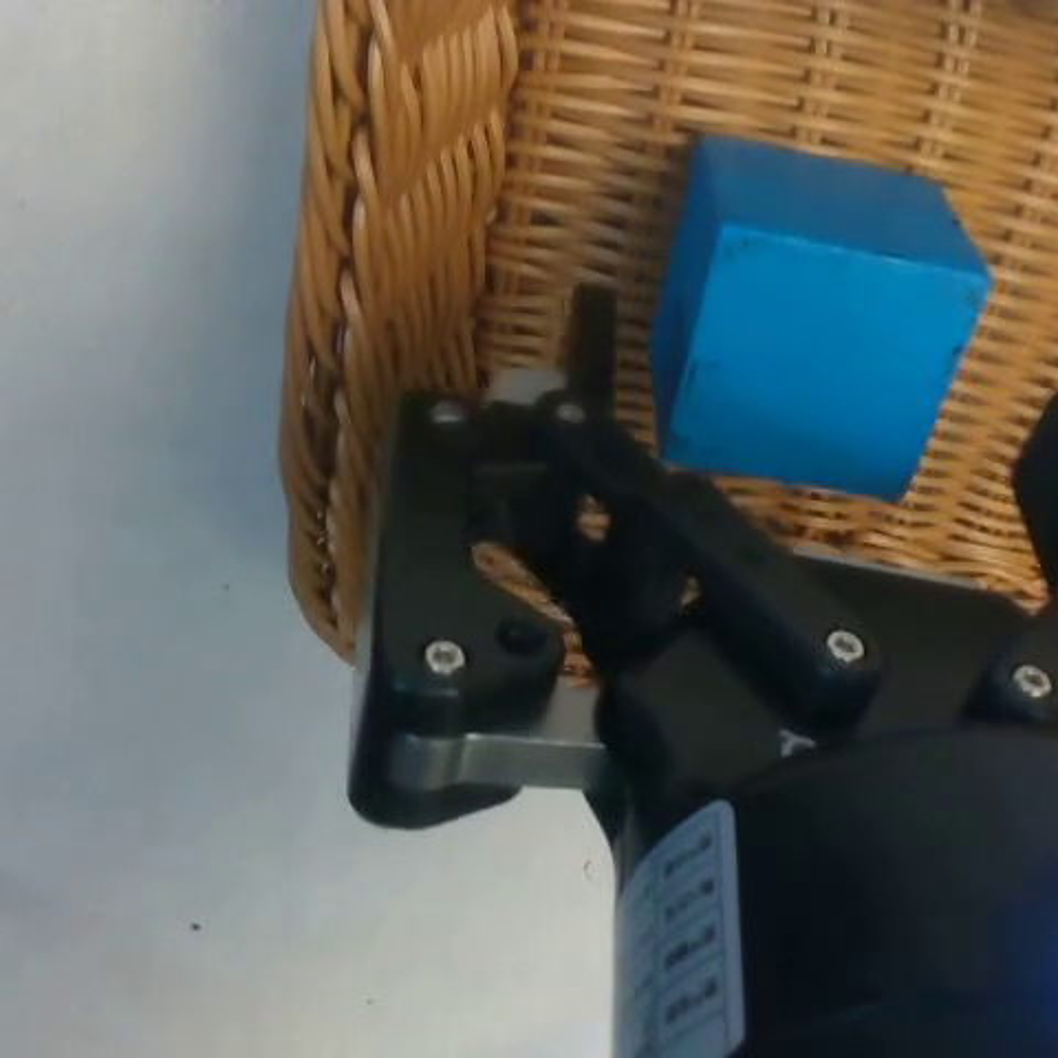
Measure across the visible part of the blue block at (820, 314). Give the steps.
True span ≈ 6.7 cm
Edges: (783, 479), (854, 163)
Apparent span = √((854 − 783)² + (479 − 163)²) = 324 px
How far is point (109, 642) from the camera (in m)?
0.368
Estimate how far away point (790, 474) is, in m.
0.258
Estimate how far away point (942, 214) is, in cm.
25.9
